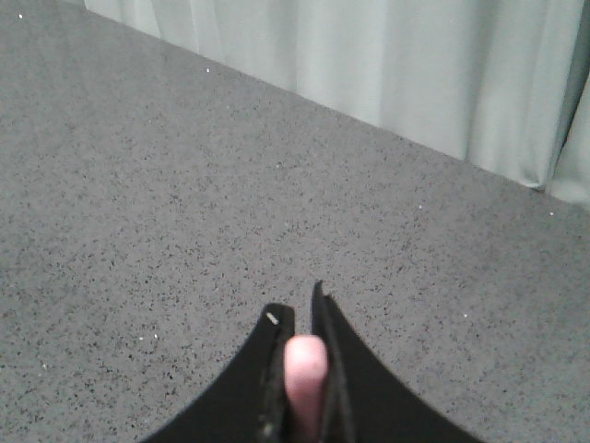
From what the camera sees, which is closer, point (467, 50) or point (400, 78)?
point (467, 50)

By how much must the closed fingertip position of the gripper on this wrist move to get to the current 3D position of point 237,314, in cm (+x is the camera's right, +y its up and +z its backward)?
(-4.9, -5.5, -26.5)

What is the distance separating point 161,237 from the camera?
441 mm

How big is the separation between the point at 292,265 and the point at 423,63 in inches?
10.37

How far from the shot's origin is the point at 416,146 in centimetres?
55.6

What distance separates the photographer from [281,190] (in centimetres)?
49.5

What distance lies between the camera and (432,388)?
34.2cm

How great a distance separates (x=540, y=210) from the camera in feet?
1.574

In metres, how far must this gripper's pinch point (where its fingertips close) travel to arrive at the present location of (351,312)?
0.279

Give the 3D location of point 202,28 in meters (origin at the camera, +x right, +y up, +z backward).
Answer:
(-0.132, 0.269, -0.673)

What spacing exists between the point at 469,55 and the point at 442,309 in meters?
0.256

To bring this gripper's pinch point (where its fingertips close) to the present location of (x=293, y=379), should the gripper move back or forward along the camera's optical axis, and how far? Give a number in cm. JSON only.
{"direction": "back", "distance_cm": 2.4}

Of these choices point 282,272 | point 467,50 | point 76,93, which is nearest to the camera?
point 282,272

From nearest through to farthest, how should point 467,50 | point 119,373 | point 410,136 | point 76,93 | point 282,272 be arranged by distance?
point 119,373
point 282,272
point 467,50
point 410,136
point 76,93

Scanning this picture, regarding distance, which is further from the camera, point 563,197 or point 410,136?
point 410,136

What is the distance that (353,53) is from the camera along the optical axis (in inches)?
21.57

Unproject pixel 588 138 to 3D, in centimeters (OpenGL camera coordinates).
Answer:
(28.1, 6.8, -43.3)

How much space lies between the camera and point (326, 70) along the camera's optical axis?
23.13 inches

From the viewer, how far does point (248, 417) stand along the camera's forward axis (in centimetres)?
6.7

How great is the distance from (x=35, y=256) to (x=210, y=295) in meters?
0.171

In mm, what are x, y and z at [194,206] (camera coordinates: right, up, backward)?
(-102, 5, -474)

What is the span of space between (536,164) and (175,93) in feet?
1.502

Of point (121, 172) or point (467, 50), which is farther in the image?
point (121, 172)

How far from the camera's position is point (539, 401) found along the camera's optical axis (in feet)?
1.103

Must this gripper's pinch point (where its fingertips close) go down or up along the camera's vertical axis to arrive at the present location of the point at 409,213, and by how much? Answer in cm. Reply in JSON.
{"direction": "up", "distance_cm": 2.9}

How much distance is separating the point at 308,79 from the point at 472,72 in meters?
0.220
